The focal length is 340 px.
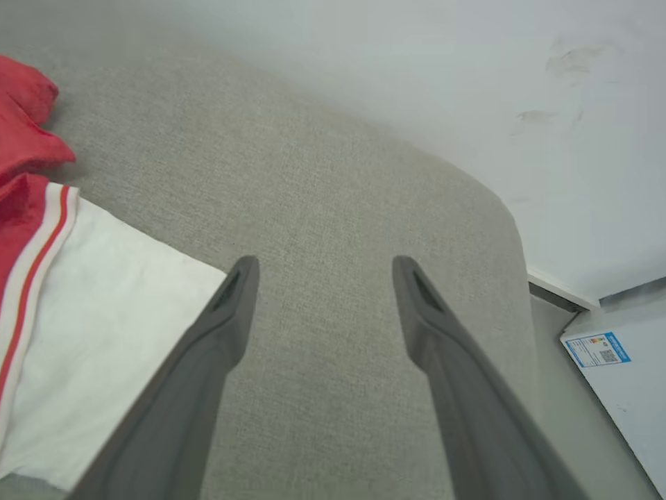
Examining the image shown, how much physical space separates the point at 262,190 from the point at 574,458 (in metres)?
0.87

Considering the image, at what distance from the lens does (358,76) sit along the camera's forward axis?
516 mm

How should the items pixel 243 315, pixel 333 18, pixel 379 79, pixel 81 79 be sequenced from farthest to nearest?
pixel 379 79
pixel 333 18
pixel 81 79
pixel 243 315

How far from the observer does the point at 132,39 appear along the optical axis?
11.58 inches

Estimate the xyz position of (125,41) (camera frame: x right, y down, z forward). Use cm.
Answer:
(-18.7, -18.8, 28.9)

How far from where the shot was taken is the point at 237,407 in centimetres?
19.9

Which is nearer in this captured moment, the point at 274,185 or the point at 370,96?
the point at 274,185

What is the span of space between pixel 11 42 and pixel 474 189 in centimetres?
46.4

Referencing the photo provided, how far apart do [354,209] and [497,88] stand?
1.150 feet

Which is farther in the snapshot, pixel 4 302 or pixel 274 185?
pixel 274 185

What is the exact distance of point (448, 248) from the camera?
0.33 m

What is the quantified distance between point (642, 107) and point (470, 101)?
0.23 meters

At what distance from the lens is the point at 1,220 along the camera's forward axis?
172 millimetres

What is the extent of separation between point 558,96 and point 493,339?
389 millimetres

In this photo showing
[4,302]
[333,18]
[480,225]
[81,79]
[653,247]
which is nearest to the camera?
[4,302]

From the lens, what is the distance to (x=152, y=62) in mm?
289

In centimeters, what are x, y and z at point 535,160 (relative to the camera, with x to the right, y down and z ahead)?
(34.1, -15.1, 57.1)

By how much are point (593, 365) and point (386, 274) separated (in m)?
0.81

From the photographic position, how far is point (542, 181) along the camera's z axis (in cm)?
60.4

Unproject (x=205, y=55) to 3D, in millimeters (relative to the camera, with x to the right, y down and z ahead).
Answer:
(-126, -192, 325)

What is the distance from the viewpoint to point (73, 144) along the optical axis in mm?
222

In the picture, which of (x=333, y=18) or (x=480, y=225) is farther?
(x=333, y=18)

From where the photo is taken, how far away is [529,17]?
1.353ft
